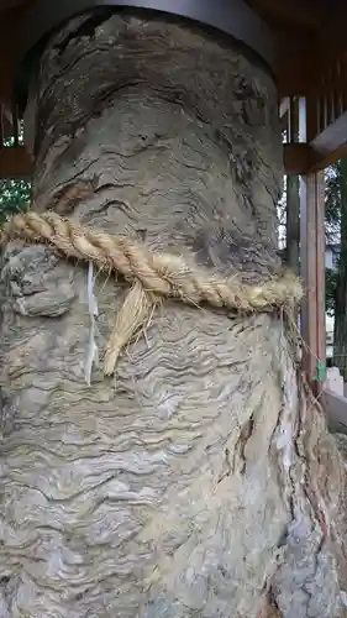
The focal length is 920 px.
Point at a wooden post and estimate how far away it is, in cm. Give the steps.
Position in the image: (313, 276)
Edge pixels: (310, 174), (315, 392)
Span in the image = √((315 - 310)² + (392 - 174)²) = 218 px
Physical span ≈ 113.9 cm
Distance = focal length · physical span / span in the image = 920 · 113.9 / 218 = 480.7 cm
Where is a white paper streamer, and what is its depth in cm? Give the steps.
Position in the image: (93, 326)
Edge pixels: (89, 385), (91, 262)
Span in the image = √((91 - 89)² + (385 - 262)²) = 123 px
Physical span ≈ 41.1 cm
Distance = focal length · physical span / span in the image = 920 · 41.1 / 123 = 307.4 cm
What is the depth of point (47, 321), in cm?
315.6
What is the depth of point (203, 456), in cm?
314.9
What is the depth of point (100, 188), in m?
3.21
